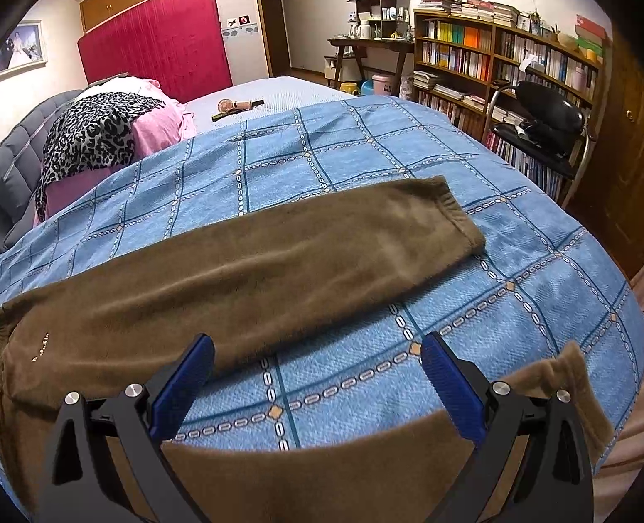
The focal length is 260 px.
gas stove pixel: Not in this picture.
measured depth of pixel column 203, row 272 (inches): 10.5
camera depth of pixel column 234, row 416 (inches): 7.0
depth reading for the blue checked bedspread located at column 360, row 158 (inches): 16.1
